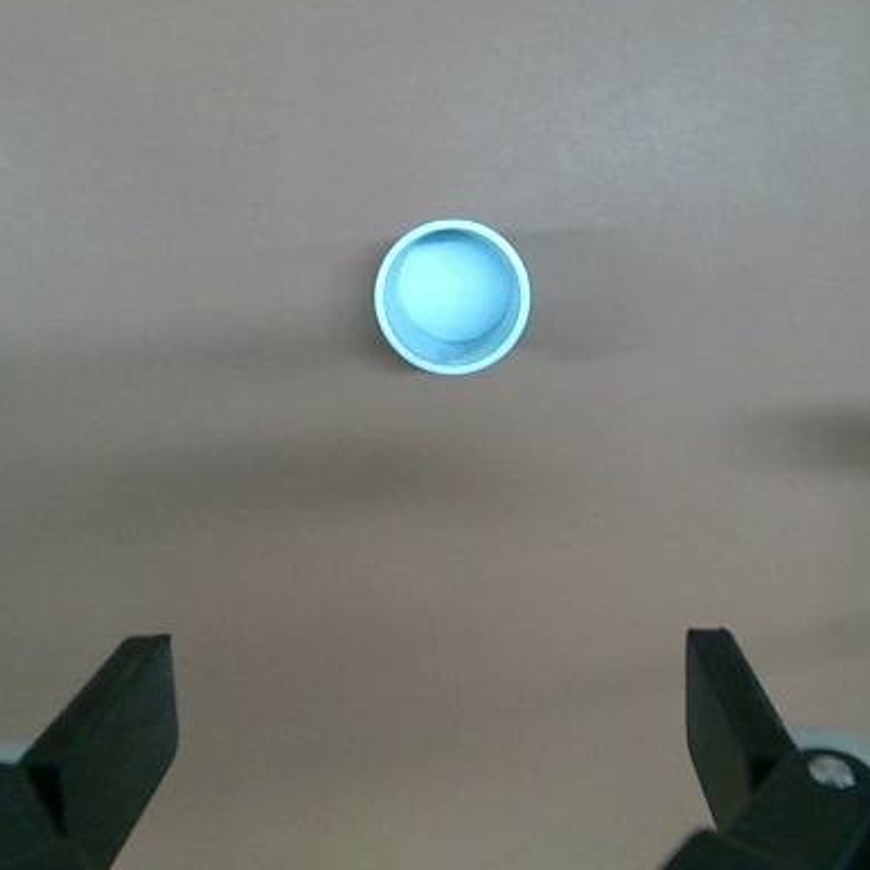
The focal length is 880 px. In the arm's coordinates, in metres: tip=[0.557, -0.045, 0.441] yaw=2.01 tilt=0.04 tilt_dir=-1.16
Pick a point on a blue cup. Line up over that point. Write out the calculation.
Blue cup: pixel (454, 294)
Going straight down, the gripper lands at: (485, 367)
Error right in the picture ≈ -0.024 m
Error up in the picture ≈ 0.036 m
Picture right, in the arm's axes = (cos(yaw), sin(yaw)) = (cos(2.01), sin(2.01)) = (-0.425, 0.905)
Picture up, in the arm's axes = (-sin(yaw), cos(yaw)) = (-0.905, -0.425)
Move = error right * picture right + error up * picture up = -0.024 * (-0.425, 0.905) + 0.036 * (-0.905, -0.425) = (-0.022, -0.037) m
New position = tip + move = (0.557, -0.045) + (-0.022, -0.037) = (0.535, -0.082) m
Length of the move = sqrt((-0.022)^2 + (-0.037)^2) = 0.043 m
Lined up before moving (within 0.02 m)? 0.043 >= 0.02, so no
